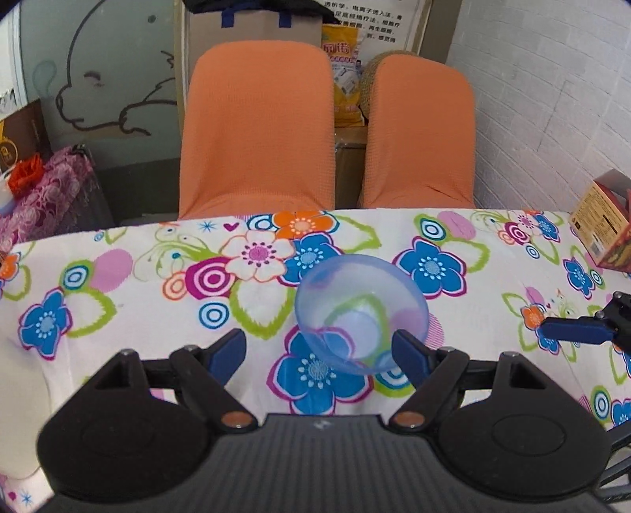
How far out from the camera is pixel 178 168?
3.887ft

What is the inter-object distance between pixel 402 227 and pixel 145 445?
333 mm

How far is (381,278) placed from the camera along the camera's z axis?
23.6 centimetres

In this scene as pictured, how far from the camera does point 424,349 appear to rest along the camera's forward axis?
113 mm

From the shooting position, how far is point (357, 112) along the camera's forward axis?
101.2 centimetres

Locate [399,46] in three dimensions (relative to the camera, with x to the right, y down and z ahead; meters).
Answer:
(0.302, -0.888, 0.943)

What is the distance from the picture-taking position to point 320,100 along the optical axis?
0.599 m

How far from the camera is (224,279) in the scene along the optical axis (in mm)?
259

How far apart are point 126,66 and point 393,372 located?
132.6cm

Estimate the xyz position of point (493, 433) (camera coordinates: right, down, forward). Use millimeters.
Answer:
(37, 38, 49)

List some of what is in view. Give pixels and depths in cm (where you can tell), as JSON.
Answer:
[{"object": "small translucent blue bowl", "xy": [361, 312], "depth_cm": 23.3}, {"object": "flowered tablecloth", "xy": [138, 300], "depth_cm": 22.8}, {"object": "red cardboard box", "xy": [603, 233]}]

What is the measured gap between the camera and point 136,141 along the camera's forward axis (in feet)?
3.351

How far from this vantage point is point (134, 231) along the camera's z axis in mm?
282

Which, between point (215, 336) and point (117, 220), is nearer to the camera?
point (215, 336)

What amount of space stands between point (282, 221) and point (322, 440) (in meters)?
0.286

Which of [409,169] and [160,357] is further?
[409,169]

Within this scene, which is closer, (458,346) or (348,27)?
(458,346)

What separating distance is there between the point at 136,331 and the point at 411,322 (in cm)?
22.8
